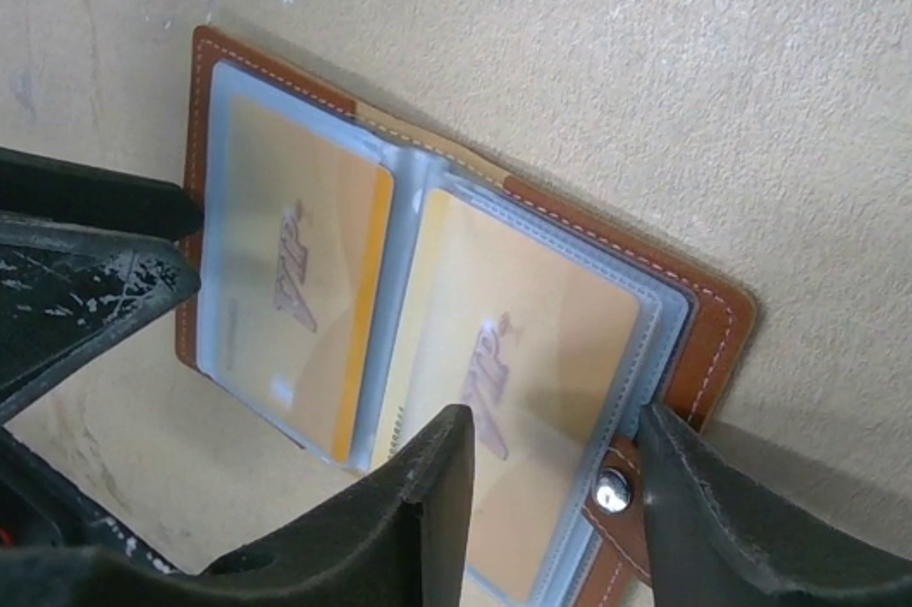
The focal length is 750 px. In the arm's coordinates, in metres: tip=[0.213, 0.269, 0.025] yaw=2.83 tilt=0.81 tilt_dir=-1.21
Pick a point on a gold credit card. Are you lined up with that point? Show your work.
Gold credit card: pixel (515, 329)
Where the gripper would land if lowered straight down: (571, 409)
Gap right in the picture ≈ -0.013 m
Gap up in the picture ≈ 0.015 m
Picture right, in the arm's axes = (cos(yaw), sin(yaw)) = (cos(2.83), sin(2.83)) = (-0.952, 0.307)
Picture up, in the arm's axes = (-sin(yaw), cos(yaw)) = (-0.307, -0.952)
Move = gap right * picture right + gap up * picture up = -0.013 * (-0.952, 0.307) + 0.015 * (-0.307, -0.952) = (0.008, -0.018) m
Target = tip + move = (0.213, 0.269) + (0.008, -0.018) = (0.221, 0.251) m
Distance to move = sqrt(0.008^2 + (-0.018)^2) = 0.01970 m
Lined up (within 0.02 m)? 0.01970 < 0.02, so yes
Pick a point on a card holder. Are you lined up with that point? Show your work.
Card holder: pixel (419, 288)
Where the gripper would land if lowered straight down: (571, 409)
Gap right in the picture ≈ -0.039 m
Gap up in the picture ≈ 0.021 m
Picture right, in the arm's axes = (cos(yaw), sin(yaw)) = (cos(2.83), sin(2.83)) = (-0.952, 0.307)
Picture up, in the arm's axes = (-sin(yaw), cos(yaw)) = (-0.307, -0.952)
Move = gap right * picture right + gap up * picture up = -0.039 * (-0.952, 0.307) + 0.021 * (-0.307, -0.952) = (0.031, -0.032) m
Target = tip + move = (0.213, 0.269) + (0.031, -0.032) = (0.244, 0.237) m
Distance to move = sqrt(0.031^2 + (-0.032)^2) = 0.045 m
Lined up (within 0.02 m)? 0.045 >= 0.02, so no
